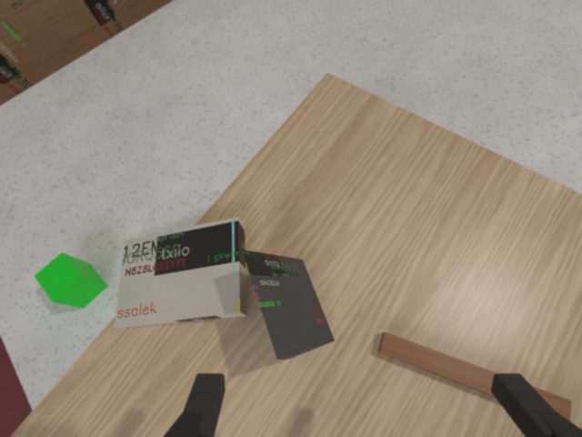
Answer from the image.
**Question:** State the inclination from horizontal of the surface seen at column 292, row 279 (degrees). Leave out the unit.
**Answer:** 63

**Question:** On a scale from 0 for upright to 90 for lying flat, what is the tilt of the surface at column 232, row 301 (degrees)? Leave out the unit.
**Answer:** 78

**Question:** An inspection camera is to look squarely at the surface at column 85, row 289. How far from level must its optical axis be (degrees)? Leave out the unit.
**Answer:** 0

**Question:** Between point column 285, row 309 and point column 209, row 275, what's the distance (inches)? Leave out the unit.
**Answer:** 3.1

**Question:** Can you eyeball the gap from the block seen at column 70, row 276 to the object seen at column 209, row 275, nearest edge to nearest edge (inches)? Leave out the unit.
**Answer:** 0.4

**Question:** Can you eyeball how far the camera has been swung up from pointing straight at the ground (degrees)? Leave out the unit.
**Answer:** 23

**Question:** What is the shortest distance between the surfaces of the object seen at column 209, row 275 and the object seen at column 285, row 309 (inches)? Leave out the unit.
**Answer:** 0.5

